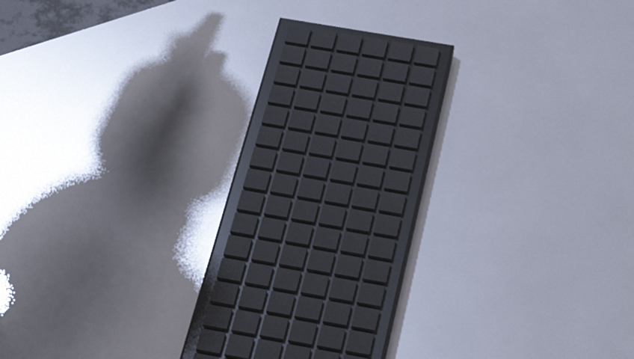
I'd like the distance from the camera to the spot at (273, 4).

1.49 metres.

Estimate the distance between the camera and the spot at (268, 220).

1.36 metres.

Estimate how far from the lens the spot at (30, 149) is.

1.41 metres.

